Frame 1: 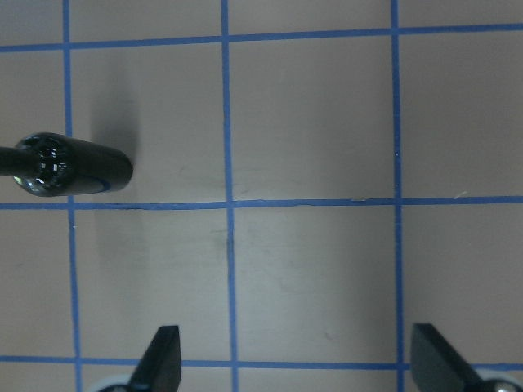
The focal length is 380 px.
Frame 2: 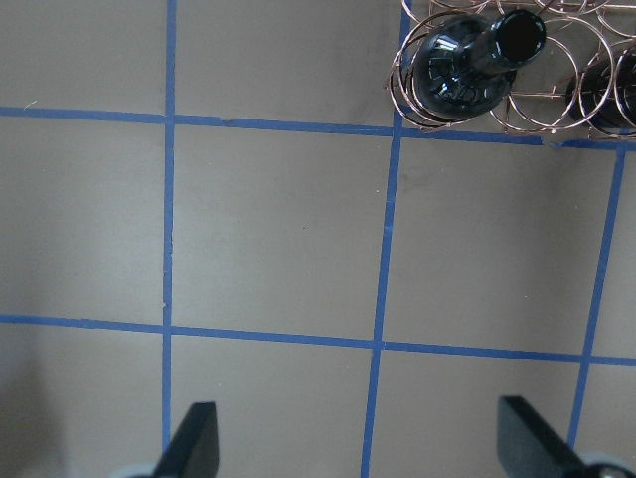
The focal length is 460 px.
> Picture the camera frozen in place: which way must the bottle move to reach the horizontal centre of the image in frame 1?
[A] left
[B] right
[B]
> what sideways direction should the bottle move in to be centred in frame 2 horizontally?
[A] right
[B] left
[B]
